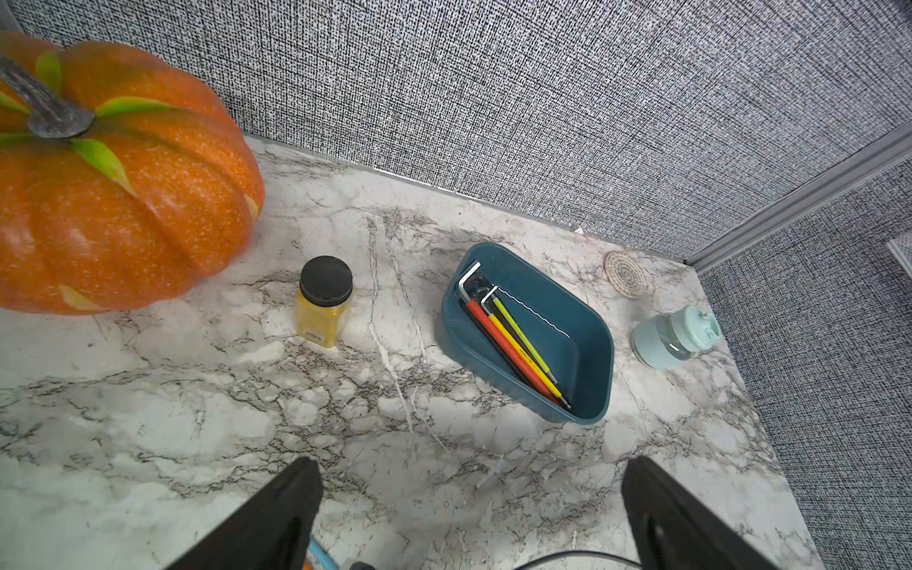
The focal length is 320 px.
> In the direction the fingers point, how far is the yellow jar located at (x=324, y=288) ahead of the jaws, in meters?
0.183 meters from the fingertips.
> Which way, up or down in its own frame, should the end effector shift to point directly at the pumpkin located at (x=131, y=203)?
Move up.
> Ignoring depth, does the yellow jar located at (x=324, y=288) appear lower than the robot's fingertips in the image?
No.
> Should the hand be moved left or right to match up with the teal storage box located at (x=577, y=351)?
Right for the teal storage box located at (x=577, y=351).
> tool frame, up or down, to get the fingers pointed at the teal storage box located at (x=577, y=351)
Go down.
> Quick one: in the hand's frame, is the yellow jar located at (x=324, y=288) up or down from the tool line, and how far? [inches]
Move 1.4 inches down.
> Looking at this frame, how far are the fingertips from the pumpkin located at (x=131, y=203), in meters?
Around 0.290 meters, I'd say.
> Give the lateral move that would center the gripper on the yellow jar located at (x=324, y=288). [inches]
About 4.8 inches to the left.
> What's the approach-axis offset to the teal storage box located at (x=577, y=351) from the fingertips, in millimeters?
About 335 millimeters along the axis.
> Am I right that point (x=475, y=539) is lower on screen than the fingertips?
Yes.
